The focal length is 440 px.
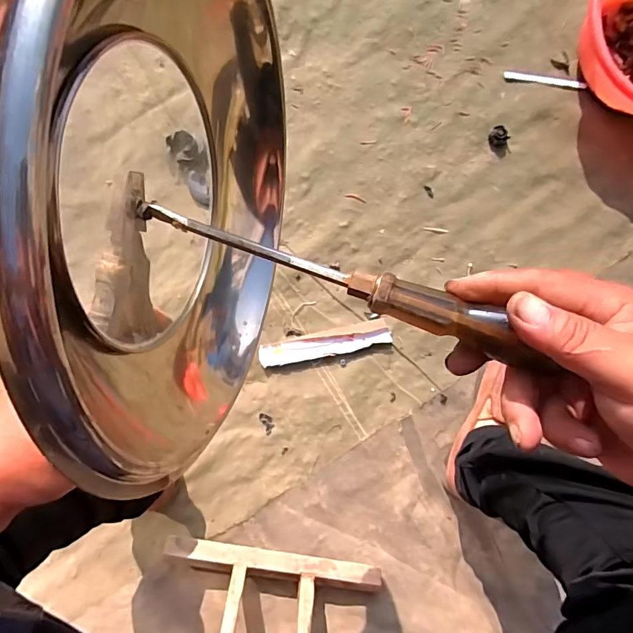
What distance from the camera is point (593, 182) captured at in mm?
734

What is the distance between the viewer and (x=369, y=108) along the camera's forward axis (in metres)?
0.702

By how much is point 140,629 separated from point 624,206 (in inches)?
39.08

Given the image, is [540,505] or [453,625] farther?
[453,625]

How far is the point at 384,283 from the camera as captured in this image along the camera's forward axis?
0.745 ft

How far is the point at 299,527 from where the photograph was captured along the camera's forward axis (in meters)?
0.678

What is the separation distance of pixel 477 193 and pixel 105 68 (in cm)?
58.3

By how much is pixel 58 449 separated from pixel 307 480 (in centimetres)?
57.7

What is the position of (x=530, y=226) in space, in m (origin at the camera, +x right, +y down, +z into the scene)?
(0.341, -0.143, 0.708)

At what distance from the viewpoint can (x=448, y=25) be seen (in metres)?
0.704

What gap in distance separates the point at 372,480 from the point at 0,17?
685 millimetres

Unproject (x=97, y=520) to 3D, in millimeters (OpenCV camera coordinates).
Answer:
(-247, 230, 502)

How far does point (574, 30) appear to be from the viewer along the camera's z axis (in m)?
0.710

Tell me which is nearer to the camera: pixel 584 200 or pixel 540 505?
pixel 540 505

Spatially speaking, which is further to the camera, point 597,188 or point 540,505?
point 597,188

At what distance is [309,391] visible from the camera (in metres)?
0.692

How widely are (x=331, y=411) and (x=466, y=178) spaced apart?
1.397 feet

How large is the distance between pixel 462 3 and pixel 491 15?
1.94 inches

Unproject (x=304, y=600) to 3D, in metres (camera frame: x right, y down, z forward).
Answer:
(-0.016, 0.400, 0.626)

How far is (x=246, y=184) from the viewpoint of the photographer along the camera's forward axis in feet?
1.027

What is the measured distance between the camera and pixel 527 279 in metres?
0.219
